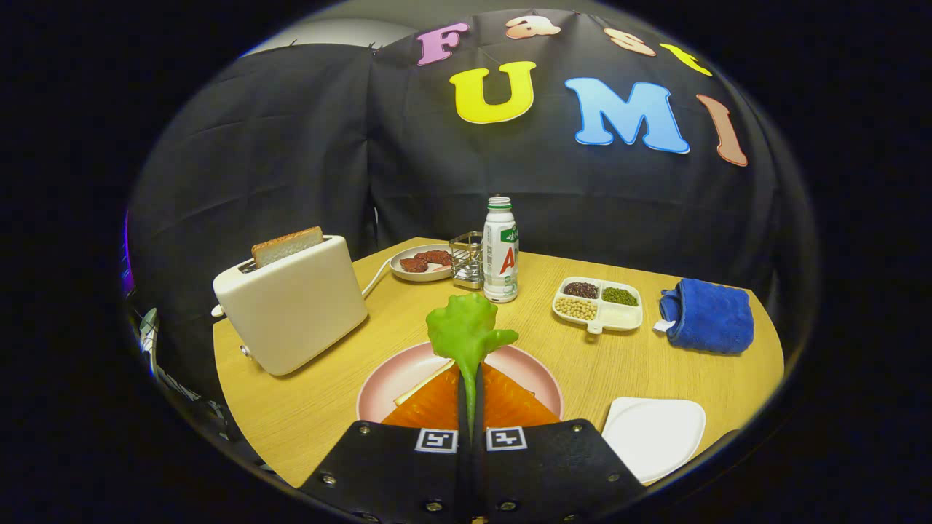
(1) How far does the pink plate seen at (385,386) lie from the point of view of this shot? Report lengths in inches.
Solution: 8.8 inches
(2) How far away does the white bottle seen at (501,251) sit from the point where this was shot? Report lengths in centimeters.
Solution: 37.8 centimeters
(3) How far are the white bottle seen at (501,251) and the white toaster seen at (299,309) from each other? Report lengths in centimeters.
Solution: 32.2 centimeters
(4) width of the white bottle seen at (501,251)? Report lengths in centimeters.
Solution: 5.9 centimeters
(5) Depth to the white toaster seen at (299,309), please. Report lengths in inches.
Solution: 9.6 inches
